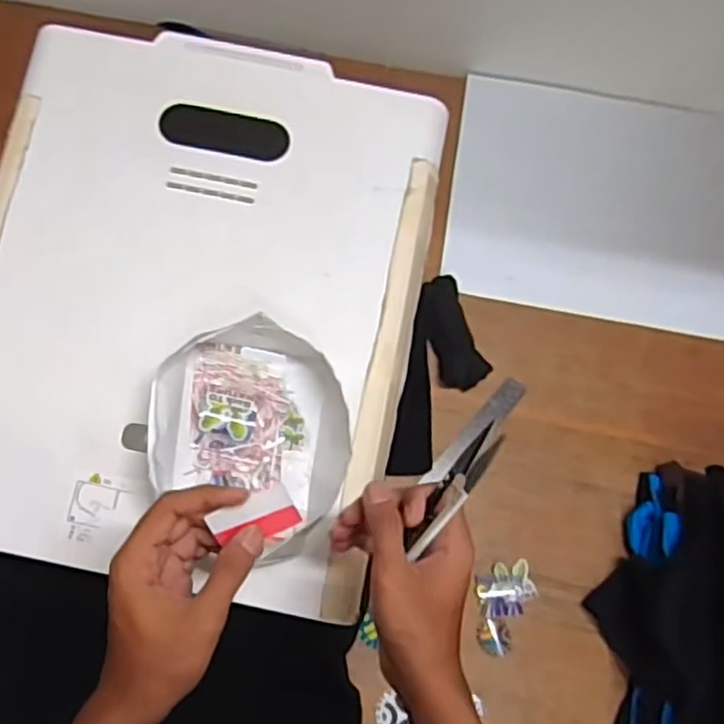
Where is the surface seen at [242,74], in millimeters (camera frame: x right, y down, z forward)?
(-121, -266, 699)

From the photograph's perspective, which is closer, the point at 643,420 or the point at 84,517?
the point at 84,517

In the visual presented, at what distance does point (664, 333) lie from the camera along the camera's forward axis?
0.883 m

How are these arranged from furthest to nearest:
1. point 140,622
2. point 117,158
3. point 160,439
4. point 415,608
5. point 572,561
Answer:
point 572,561 > point 117,158 > point 160,439 > point 415,608 > point 140,622

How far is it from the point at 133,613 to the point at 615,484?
0.602 meters

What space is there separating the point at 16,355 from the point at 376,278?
1.077ft

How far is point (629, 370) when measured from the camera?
87.0cm

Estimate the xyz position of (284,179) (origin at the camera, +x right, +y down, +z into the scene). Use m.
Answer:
(-0.078, -0.163, 0.671)

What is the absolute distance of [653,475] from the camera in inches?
32.23

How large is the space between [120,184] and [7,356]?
19.4cm

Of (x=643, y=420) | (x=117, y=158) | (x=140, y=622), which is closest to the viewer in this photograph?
(x=140, y=622)

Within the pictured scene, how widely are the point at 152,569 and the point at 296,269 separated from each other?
0.345 metres

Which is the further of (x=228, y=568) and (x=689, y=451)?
(x=689, y=451)

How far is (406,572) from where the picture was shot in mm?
426

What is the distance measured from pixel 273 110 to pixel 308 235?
129 millimetres

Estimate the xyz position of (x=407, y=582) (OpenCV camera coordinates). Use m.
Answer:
(0.028, 0.139, 0.424)

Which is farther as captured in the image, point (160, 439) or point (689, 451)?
point (689, 451)

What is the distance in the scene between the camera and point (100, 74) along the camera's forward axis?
66.9cm

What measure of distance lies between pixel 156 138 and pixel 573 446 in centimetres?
54.4

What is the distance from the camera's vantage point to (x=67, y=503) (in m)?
0.531

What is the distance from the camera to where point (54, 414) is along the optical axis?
0.554 m

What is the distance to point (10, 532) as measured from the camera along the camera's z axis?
0.517 meters

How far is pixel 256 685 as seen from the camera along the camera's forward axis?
603 millimetres
